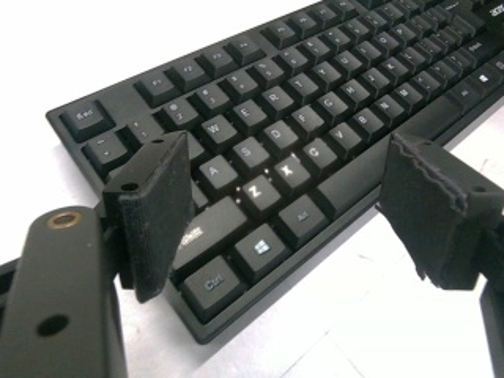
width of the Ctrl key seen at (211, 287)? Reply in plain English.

About 19 millimetres.

